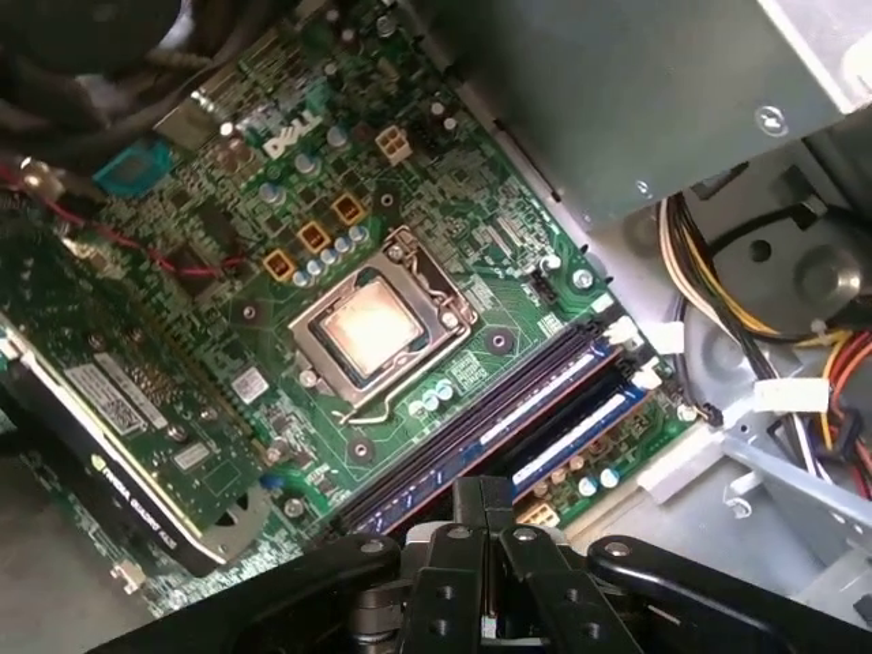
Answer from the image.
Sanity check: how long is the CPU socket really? 7.1 centimeters
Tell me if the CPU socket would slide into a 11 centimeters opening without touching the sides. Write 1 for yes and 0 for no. 1
